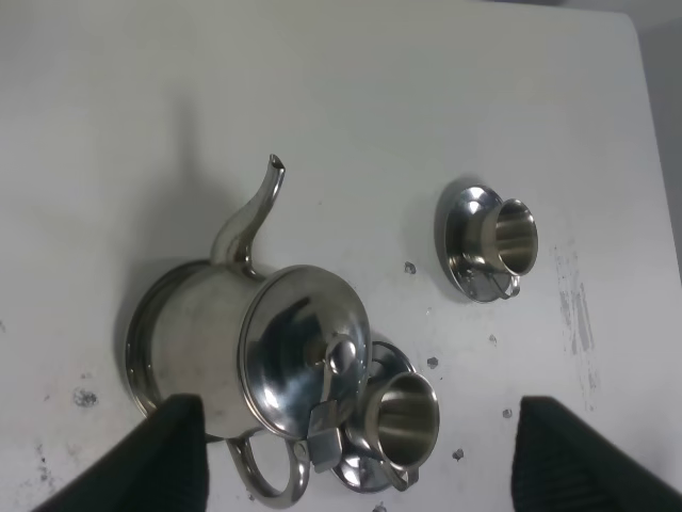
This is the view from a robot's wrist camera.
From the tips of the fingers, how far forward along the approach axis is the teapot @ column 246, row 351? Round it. 12 cm.
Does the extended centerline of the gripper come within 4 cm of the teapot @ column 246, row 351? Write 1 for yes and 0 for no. 0
